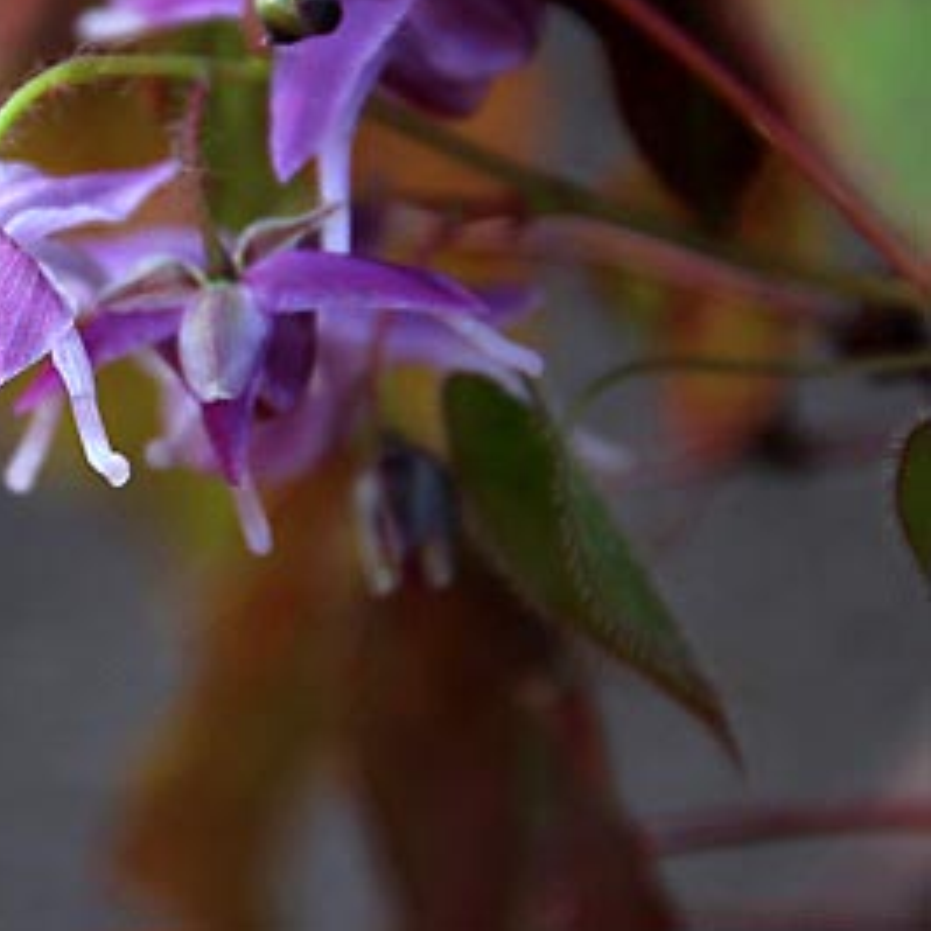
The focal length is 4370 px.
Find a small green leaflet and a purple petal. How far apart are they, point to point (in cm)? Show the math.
Small green leaflet: at (565, 540), depth ≈ 23.9 cm
Purple petal: at (355, 285), depth ≈ 23.4 cm
Offset in the image plane ≈ 1.8 cm
Depth offset = 23.9 − 23.4 = 0.5 cm
Distance = √(offset in the image plane² + depth offset²) = √(1.8² + 0.5²) = 1.9 cm
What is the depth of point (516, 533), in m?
0.249
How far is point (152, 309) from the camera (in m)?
0.239
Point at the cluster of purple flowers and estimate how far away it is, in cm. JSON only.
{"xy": [166, 288], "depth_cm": 24.1}
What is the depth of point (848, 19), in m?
0.188
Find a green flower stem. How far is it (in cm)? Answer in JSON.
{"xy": [78, 78], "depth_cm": 23.2}
